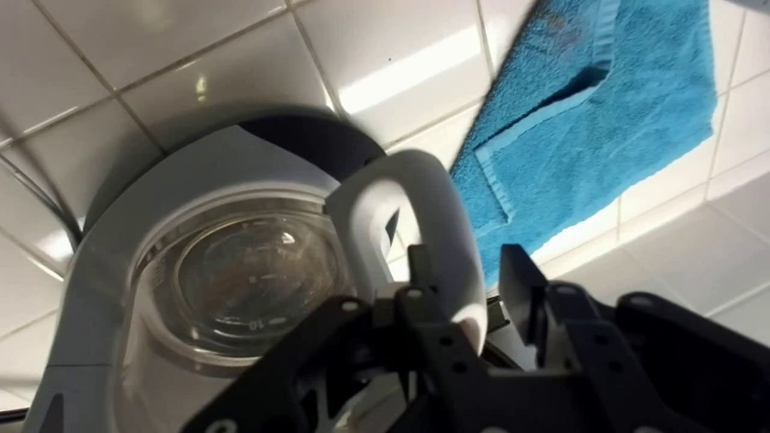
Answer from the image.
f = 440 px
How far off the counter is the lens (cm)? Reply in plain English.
The camera is 27.6 centimetres above the counter.
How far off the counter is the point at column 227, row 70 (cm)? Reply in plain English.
Relative to the counter, the height of the point at column 227, row 70 is 0.0 centimetres.
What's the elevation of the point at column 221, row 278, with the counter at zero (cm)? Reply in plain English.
Measured up from the counter, the point at column 221, row 278 is at 5.4 centimetres.
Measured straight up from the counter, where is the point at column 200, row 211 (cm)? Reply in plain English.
The point at column 200, row 211 is 5.3 centimetres above the counter.
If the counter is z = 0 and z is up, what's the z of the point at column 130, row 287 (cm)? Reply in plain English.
Measured up from the counter, the point at column 130, row 287 is at 6.3 centimetres.
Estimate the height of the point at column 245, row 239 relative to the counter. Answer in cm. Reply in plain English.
Measured up from the counter, the point at column 245, row 239 is at 5.3 centimetres.
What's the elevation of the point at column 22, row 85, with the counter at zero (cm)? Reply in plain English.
Measured up from the counter, the point at column 22, row 85 is at 0.0 centimetres.
